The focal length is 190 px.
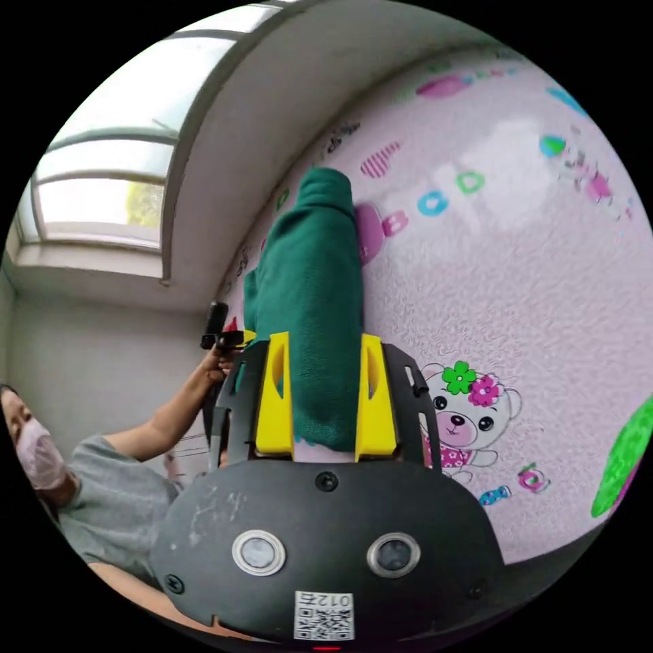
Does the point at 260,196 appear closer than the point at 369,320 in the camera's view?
No

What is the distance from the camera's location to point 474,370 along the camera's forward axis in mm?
145

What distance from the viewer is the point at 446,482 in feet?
0.13

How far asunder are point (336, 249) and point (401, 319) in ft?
0.38

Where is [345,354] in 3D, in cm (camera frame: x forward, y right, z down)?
(20.6, 2.2, 2.2)

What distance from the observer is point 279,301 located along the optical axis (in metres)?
0.24

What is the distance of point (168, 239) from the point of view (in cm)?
73.3

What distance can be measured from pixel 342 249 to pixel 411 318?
11.6cm

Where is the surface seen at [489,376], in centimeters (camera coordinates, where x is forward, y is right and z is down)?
(13.3, 15.0, 3.9)

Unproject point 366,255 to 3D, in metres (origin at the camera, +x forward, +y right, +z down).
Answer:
(0.266, 0.061, -0.117)

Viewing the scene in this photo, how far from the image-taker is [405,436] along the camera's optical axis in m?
0.06

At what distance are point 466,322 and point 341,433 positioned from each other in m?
0.18

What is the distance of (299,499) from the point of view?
0.128 ft

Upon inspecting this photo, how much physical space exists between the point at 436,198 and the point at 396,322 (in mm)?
173

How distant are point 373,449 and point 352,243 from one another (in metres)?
0.24

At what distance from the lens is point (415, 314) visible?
20.2 centimetres

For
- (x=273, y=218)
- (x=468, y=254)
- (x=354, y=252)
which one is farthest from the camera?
(x=273, y=218)

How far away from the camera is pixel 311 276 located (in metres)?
0.21

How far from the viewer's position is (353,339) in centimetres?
21.3

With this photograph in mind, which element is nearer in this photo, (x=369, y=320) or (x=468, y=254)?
(x=468, y=254)

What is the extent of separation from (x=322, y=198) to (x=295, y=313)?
0.17m

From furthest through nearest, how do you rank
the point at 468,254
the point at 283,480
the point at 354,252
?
1. the point at 354,252
2. the point at 468,254
3. the point at 283,480
